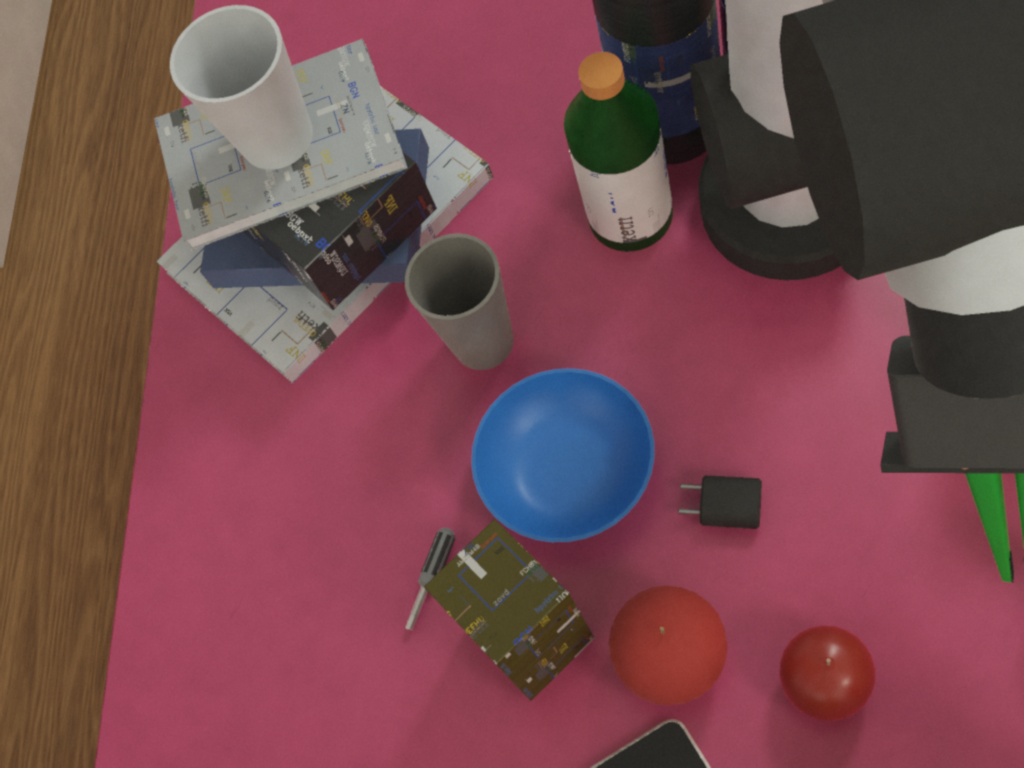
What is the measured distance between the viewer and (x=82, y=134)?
2.096 metres

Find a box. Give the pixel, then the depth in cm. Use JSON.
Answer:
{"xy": [511, 609], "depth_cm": 85.3}

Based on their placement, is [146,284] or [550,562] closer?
[550,562]

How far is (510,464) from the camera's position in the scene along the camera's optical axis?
101.9 centimetres

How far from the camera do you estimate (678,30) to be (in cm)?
95.5

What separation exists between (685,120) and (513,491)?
31.6cm

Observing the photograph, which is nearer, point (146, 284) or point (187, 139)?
point (187, 139)

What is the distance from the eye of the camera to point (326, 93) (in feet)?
3.378

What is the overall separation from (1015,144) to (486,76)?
29.51 inches

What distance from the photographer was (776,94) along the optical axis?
870 mm

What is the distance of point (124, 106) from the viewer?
6.899 ft

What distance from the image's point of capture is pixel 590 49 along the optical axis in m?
1.166

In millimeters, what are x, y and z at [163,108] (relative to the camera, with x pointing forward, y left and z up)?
(2087, 534, 422)

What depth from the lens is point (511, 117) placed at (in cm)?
115.3

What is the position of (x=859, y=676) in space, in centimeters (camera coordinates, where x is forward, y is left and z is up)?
(87.0, -22.2, -18.7)

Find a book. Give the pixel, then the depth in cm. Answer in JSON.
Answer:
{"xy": [322, 173], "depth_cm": 100.1}

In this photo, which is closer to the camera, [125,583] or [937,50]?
[937,50]

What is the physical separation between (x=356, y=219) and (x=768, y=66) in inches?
12.69

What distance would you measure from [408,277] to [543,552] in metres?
0.223
